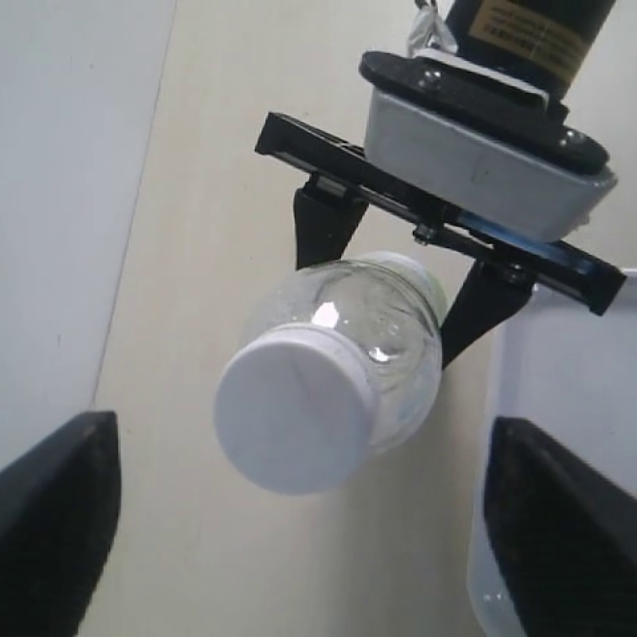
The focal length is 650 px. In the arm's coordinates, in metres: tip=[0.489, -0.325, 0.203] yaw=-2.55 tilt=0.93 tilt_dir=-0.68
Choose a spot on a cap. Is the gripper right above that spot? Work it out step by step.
Cap: at (293, 416)
Going straight down, the gripper lands at: (485, 588)
Gap right in the image ≈ -0.012 m
Gap up in the image ≈ 0.016 m
Image right, in the arm's axes = (cos(yaw), sin(yaw)) = (cos(-2.55), sin(-2.55)) = (-0.830, -0.558)
Image up, in the arm's axes = (-sin(yaw), cos(yaw)) = (0.558, -0.830)
Move = gap right × image right + gap up × image up = -0.012 × (-0.830, -0.558) + 0.016 × (0.558, -0.830) = (0.019, -0.007) m
New position = tip + move = (0.489, -0.325) + (0.019, -0.007) = (0.508, -0.332) m
Length of the move = √(0.019² + (-0.007)²) = 0.02025 m
Lined up (within 0.02 m)? 0.02025 ≥ 0.02, so no
